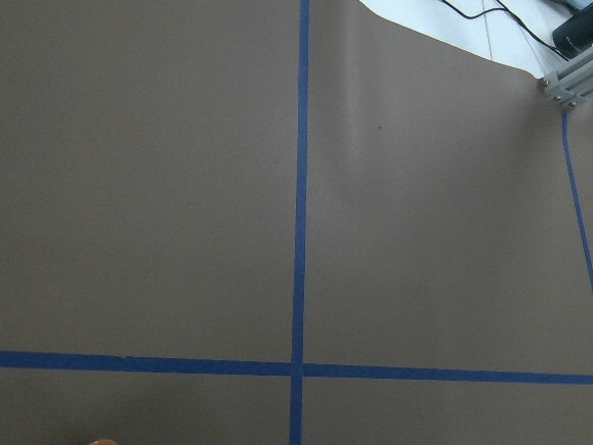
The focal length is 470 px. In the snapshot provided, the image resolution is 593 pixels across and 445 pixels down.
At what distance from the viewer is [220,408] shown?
0.348 metres

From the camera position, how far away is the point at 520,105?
617 millimetres

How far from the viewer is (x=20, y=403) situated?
0.979 feet

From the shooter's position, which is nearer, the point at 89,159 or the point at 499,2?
the point at 89,159

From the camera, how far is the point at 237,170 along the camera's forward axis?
0.412 metres

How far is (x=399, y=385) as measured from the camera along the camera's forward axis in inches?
16.40

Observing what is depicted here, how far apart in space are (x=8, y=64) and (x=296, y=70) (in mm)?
247

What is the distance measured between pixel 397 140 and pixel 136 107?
265mm

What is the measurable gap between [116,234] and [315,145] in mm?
201

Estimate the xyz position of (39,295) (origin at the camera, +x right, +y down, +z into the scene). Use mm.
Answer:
(-172, 49, 321)

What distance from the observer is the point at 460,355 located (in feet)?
1.491

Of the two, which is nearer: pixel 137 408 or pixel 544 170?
pixel 137 408

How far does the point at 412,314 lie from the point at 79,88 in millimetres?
347

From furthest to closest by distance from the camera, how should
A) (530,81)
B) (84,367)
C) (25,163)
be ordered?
1. (530,81)
2. (25,163)
3. (84,367)

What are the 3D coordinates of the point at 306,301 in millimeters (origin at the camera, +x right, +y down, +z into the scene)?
(9, 67, 402)

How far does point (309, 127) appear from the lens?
460 millimetres

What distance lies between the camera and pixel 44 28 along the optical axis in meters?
0.377

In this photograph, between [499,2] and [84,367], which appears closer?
[84,367]

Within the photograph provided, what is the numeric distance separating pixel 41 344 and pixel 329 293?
22.0cm

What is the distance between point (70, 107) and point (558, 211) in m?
0.553

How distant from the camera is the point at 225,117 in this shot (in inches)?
16.62

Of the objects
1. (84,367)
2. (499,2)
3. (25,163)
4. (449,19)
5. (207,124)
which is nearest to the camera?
(84,367)

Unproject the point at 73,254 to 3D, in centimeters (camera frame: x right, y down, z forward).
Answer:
(-15.7, 2.3, 33.7)
